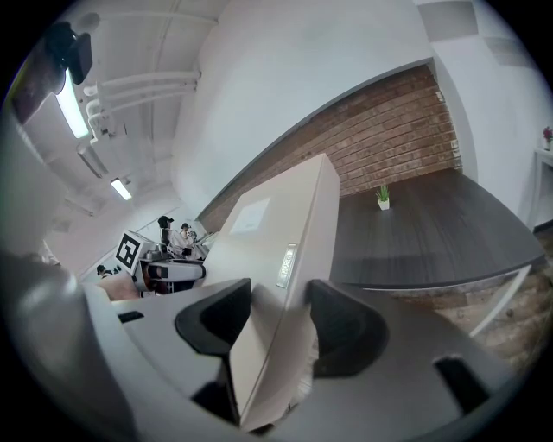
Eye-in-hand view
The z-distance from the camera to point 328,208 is 126 millimetres.
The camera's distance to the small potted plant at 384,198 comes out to 544 millimetres.
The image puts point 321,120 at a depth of 810 millimetres.
